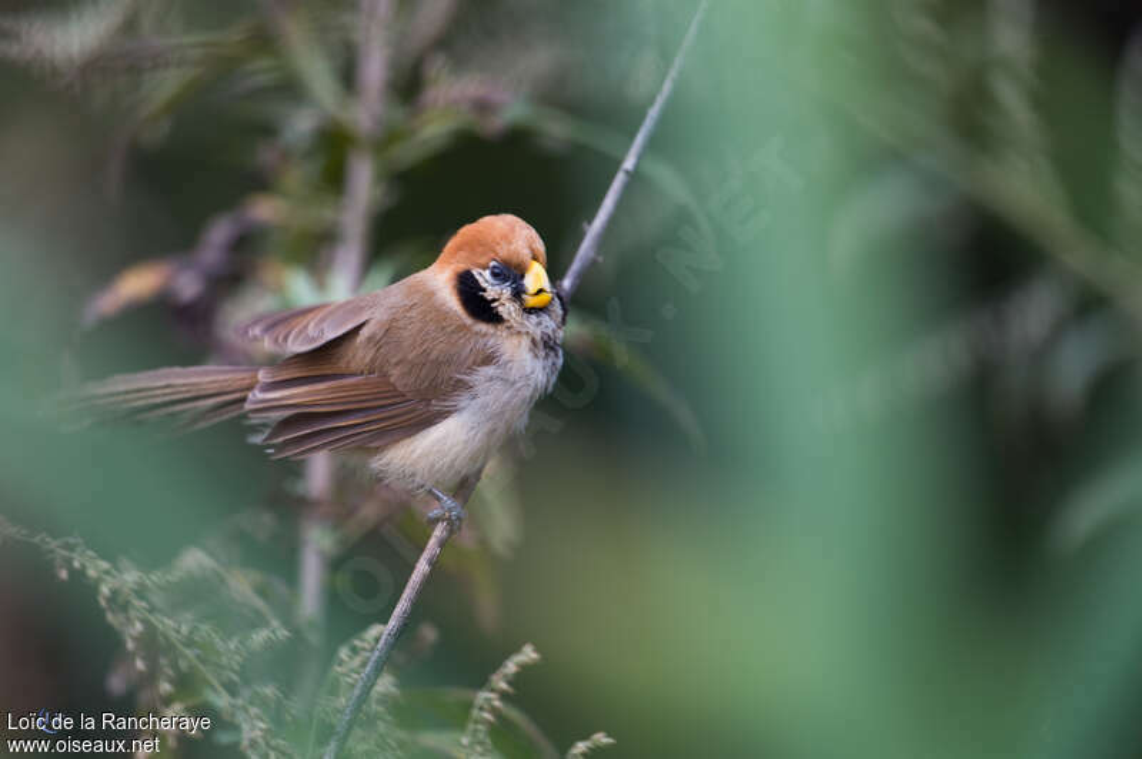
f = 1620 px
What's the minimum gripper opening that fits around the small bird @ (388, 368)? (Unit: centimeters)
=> Approx. 6.6 cm
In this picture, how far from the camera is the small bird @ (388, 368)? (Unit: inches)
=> Approx. 18.6 in
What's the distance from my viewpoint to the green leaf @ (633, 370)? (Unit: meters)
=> Approx. 0.437 m
